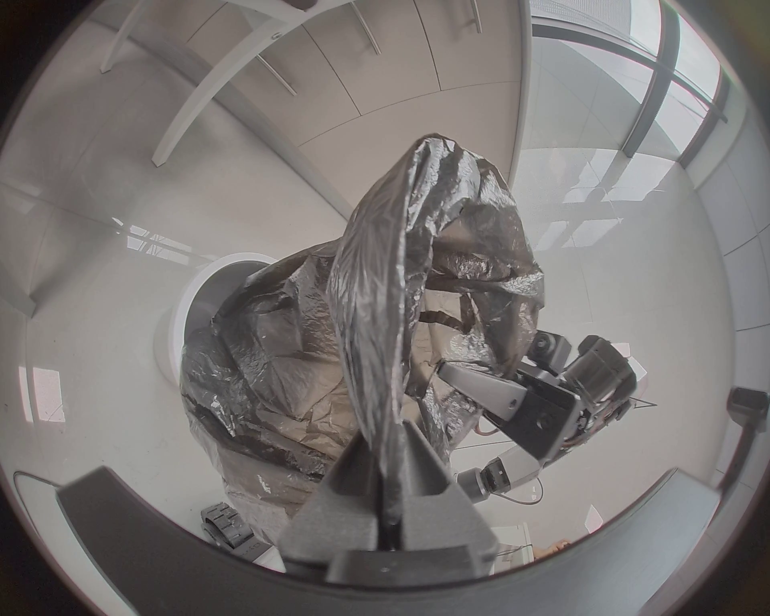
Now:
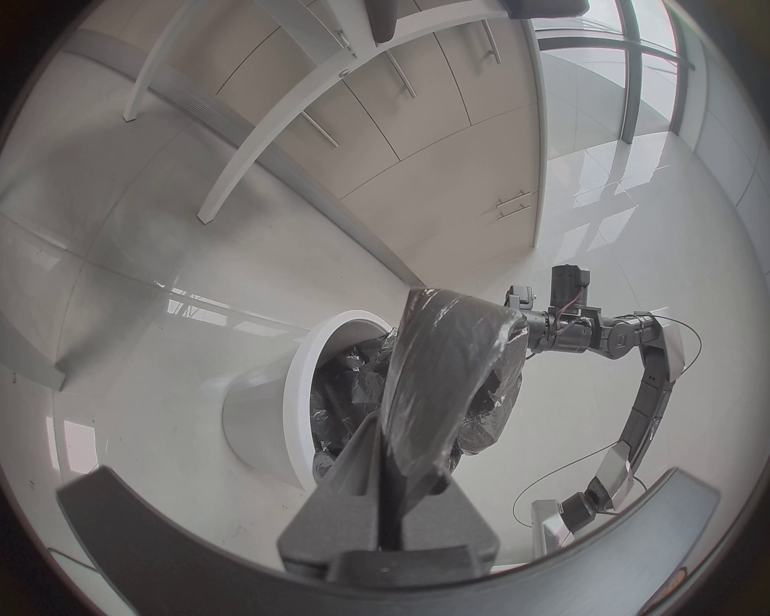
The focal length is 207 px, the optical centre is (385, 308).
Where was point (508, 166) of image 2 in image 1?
[478, 139]
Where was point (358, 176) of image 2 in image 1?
[317, 125]
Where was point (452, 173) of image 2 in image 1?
[415, 136]
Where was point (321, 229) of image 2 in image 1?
[276, 175]
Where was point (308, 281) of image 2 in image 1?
[251, 225]
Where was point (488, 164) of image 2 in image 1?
[456, 133]
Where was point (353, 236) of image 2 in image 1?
[312, 184]
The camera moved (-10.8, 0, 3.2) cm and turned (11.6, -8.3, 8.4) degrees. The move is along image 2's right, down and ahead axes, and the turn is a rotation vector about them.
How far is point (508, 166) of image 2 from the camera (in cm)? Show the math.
Same point in image 1: (478, 139)
Lens distortion: too large to triangulate
Depth by eye ≈ 54.2 cm
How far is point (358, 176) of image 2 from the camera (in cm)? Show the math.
Same point in image 1: (317, 125)
Lens distortion: too large to triangulate
Depth by eye ≈ 54.5 cm
